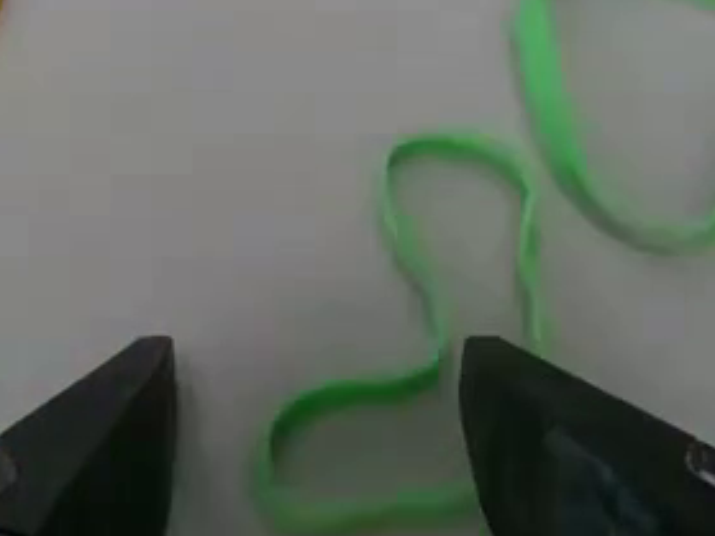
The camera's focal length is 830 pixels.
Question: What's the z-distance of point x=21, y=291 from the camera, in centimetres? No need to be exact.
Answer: 11

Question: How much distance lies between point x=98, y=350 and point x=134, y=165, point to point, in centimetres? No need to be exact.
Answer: 3

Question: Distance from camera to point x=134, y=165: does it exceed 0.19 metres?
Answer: no

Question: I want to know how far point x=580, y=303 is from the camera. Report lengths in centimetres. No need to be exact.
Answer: 13

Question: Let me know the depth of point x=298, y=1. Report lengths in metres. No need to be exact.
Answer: 0.14

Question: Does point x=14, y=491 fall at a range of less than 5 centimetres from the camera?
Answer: no

